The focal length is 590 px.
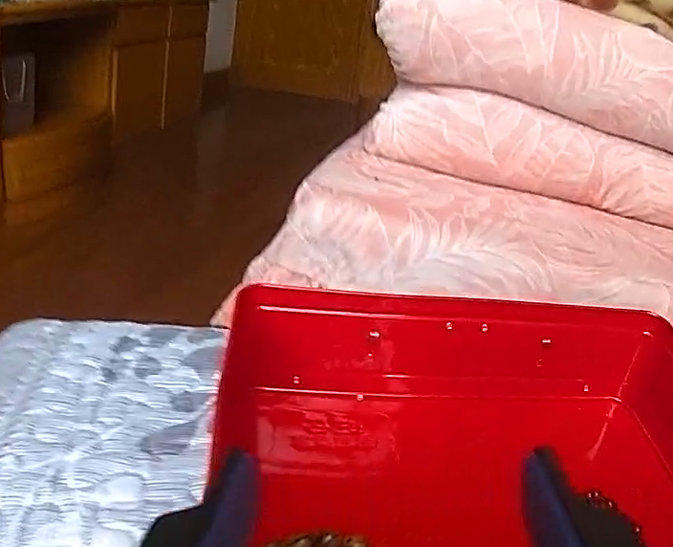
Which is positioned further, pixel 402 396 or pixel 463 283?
pixel 463 283

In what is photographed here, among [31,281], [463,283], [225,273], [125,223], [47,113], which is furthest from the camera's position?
[47,113]

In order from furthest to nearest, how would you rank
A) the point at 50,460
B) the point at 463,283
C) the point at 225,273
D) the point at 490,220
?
1. the point at 225,273
2. the point at 490,220
3. the point at 463,283
4. the point at 50,460

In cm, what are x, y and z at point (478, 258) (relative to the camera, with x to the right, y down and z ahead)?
(17.5, -1.9, 71.3)

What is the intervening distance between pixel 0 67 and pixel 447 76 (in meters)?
1.325

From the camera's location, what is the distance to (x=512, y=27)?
78.5 cm

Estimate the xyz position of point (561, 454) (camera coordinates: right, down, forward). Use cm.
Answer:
(12.2, 9.8, 29.4)

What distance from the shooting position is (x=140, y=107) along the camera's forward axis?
2.256 metres

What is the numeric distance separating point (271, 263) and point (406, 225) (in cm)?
18.7

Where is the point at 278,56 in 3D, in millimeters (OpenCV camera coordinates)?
(-413, -1483, 3839)

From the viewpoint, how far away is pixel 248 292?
0.941 feet

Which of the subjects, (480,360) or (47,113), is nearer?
(480,360)

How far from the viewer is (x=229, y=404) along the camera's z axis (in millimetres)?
232

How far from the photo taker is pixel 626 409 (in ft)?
1.083

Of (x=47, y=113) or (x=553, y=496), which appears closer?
(x=553, y=496)

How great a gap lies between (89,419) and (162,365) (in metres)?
0.060

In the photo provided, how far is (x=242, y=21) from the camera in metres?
3.819

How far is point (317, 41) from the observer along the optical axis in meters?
3.723

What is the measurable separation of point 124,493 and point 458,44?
0.772m

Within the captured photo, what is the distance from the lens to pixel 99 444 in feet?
0.875

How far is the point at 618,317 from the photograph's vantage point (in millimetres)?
313

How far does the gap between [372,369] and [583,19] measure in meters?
0.728

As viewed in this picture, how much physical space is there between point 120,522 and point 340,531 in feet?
0.318
